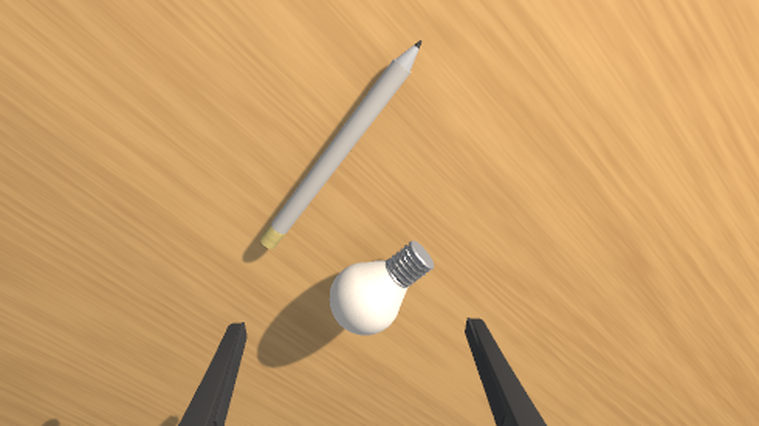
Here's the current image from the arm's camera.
- How much more must the gripper move forward for its fingers to be level with the pen in cm?
- 7.9 cm
- How much approach distance remains between the fingertips and the bulb in cm?
- 5.7 cm
- How do I reposition the tool tip sideways and up or down so it's aimed at the pen in cm?
- Left by 0.4 cm, then up by 2.4 cm
